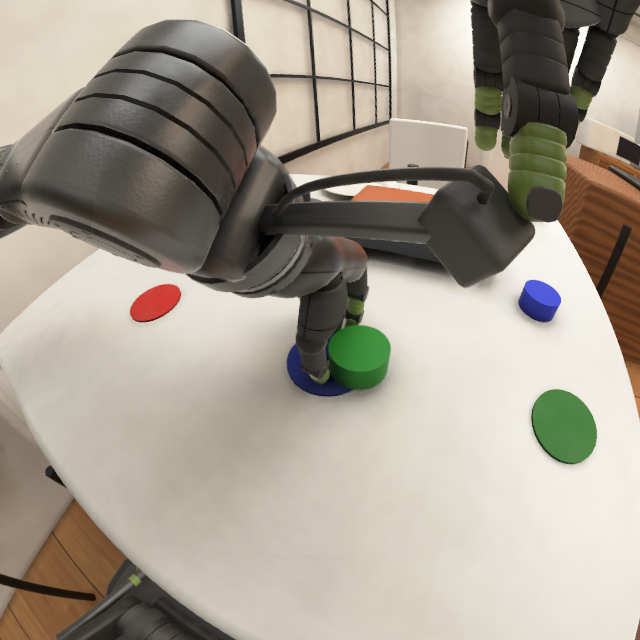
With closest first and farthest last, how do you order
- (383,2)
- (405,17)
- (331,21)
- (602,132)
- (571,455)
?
(571,455)
(331,21)
(602,132)
(383,2)
(405,17)

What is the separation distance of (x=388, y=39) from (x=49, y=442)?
4505 mm

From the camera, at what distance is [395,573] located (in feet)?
0.464

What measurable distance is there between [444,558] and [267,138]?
1.742m

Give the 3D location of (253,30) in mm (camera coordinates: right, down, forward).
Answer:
(-330, -1437, 967)

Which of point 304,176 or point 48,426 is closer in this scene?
point 48,426

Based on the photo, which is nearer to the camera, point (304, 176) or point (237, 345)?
point (237, 345)

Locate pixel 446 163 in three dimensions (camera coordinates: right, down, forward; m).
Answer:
(0.639, -0.791, 1.281)

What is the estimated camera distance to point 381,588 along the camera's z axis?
0.135 meters

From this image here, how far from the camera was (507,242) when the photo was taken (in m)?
0.062

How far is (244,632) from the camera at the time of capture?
0.369 ft

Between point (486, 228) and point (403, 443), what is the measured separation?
194mm

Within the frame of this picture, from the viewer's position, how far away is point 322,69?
1.629 meters

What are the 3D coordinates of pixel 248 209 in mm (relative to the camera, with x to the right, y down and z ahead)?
(-28, -44, 111)

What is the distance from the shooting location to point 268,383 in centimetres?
26.7

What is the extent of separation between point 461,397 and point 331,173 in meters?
2.377

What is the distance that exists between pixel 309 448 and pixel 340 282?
0.420 ft

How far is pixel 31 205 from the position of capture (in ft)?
0.166

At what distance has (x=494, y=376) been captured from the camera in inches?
9.89

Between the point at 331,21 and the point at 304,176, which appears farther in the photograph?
the point at 331,21

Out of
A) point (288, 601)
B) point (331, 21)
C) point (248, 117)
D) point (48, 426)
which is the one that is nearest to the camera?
point (248, 117)

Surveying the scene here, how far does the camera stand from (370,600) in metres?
0.129

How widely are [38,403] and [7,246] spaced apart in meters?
0.628
